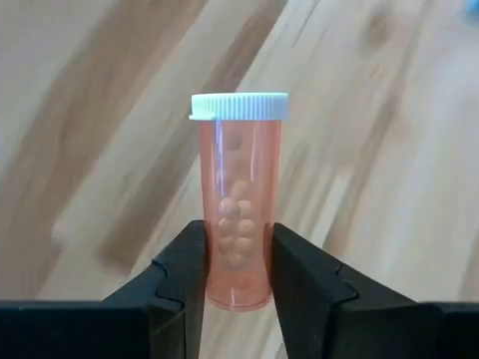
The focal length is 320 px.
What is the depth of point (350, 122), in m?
0.203
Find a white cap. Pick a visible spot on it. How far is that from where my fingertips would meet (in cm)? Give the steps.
Where the fingertips would meet: at (242, 238), depth ≈ 11.0 cm
White cap: at (239, 107), depth ≈ 8.3 cm
Ahead = object depth - fingertip depth = 8.3 - 11.0 = -2.7 cm
Right of the fingertips ≈ -0.3 cm
Down from the fingertips ≈ -3.8 cm
Distance = √(ahead² + right² + down²) = √((-2.7)² + (-0.3)² + (-3.8)²) = 4.7 cm
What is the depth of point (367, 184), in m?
0.197
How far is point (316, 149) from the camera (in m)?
0.194
